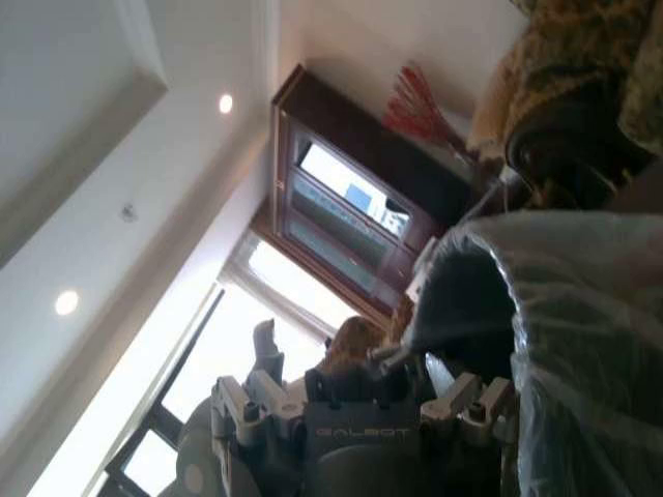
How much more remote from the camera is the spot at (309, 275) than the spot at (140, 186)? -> 1.83 m
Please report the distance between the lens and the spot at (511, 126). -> 1.29 m
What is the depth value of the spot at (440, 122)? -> 2.29 m
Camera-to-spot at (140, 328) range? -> 2.57 m
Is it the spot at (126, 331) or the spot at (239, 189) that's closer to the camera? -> the spot at (126, 331)
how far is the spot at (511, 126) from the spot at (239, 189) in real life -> 2.54 m
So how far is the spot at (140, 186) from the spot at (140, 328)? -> 0.84 m
